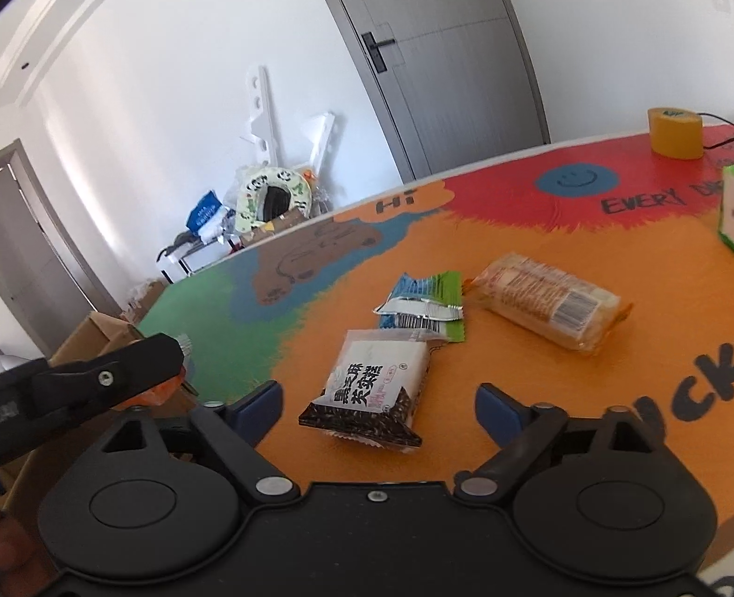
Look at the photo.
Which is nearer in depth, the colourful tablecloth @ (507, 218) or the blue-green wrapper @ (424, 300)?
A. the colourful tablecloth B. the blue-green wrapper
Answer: B
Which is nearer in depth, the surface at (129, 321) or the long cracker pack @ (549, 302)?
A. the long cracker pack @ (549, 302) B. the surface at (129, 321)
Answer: A
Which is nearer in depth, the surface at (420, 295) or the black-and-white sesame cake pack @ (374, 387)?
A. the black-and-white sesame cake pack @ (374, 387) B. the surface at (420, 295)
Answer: A
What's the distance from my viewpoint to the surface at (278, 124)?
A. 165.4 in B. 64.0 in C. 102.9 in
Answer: B
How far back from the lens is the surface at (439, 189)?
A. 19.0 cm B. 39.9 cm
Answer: B
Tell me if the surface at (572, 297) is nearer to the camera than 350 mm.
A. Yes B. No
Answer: A
